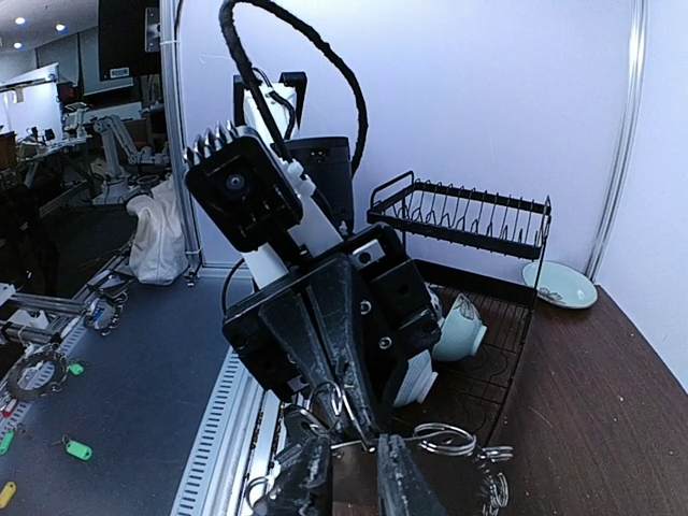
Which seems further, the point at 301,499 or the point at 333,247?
the point at 333,247

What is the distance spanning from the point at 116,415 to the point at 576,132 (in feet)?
3.452

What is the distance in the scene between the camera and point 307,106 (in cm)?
67.8

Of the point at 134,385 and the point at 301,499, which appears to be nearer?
the point at 301,499

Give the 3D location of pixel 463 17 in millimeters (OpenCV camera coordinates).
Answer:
(225, -464, 586)

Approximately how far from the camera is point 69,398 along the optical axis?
457 millimetres

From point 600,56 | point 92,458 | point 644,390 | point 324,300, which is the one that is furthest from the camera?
point 600,56

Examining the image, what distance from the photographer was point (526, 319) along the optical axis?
646 mm

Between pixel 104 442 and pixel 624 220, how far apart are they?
1.125 metres

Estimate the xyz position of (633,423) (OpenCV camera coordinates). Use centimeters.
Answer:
(46.4, 27.3, 42.5)

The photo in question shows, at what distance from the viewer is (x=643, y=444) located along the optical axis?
386mm

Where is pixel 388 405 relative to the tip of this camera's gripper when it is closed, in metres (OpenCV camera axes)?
(0.014, 0.003, 0.040)

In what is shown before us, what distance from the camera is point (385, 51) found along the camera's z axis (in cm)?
62.6

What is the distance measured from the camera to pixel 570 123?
68.1cm

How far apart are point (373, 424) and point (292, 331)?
2.09 inches

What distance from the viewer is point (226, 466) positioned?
0.405 meters

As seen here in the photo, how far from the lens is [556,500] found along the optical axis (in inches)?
13.55

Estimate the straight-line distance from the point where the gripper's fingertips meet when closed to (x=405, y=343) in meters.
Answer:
0.094

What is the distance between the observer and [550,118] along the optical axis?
67.9 centimetres

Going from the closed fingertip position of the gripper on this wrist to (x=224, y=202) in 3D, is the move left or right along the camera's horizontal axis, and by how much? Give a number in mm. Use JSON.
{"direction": "left", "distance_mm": 52}

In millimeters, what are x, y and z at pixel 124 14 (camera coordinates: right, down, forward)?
(-493, -529, 575)

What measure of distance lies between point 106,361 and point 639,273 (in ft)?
3.649

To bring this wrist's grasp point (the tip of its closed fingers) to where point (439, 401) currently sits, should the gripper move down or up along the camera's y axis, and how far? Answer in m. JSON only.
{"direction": "down", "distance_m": 0.160}

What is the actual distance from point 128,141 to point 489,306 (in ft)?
4.221

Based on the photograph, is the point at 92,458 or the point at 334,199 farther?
the point at 92,458

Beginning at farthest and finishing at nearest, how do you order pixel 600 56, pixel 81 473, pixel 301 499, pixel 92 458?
pixel 600 56 → pixel 92 458 → pixel 81 473 → pixel 301 499

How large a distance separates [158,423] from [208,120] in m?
0.577
